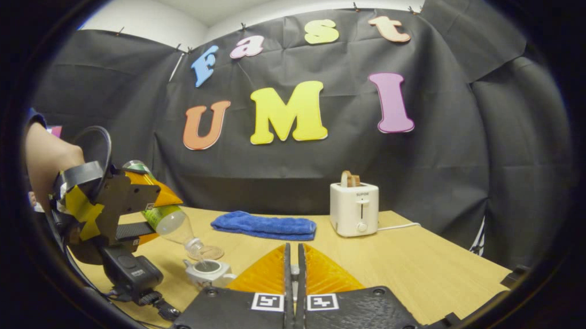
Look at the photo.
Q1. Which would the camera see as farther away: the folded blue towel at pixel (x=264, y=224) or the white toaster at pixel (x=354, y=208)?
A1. The folded blue towel.

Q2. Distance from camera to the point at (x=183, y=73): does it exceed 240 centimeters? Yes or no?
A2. No.

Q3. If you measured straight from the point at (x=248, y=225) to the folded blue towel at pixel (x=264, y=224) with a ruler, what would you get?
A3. Around 5.9 centimeters.

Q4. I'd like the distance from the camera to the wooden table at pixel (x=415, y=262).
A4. Around 27.0 centimeters.

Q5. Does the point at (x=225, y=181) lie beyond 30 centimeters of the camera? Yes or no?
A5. Yes.

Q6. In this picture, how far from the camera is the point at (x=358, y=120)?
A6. Around 68.1 centimeters.

